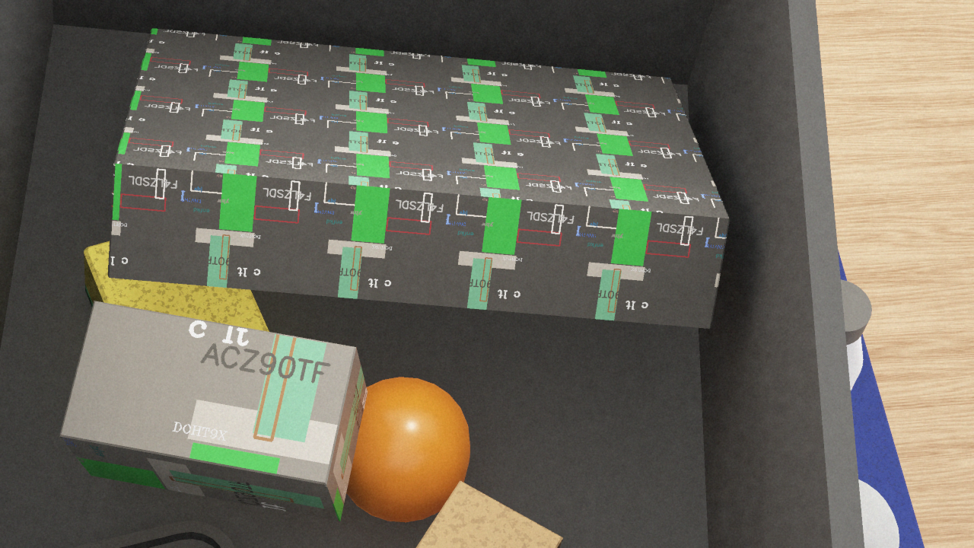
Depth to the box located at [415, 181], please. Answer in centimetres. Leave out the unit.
105.3
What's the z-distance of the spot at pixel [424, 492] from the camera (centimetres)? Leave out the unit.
108.0
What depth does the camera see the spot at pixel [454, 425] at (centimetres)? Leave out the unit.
108.9
